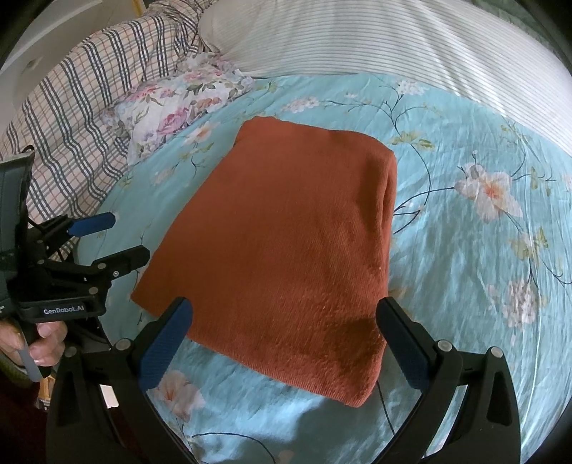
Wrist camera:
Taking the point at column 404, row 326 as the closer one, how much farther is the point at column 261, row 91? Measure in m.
0.406
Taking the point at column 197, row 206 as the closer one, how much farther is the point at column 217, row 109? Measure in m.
0.277
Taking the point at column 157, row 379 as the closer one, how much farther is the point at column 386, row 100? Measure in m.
0.265
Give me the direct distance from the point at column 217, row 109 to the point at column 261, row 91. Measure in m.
0.132
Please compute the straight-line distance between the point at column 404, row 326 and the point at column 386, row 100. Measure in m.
0.416
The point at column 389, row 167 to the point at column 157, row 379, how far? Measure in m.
0.253
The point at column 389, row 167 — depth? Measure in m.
0.206
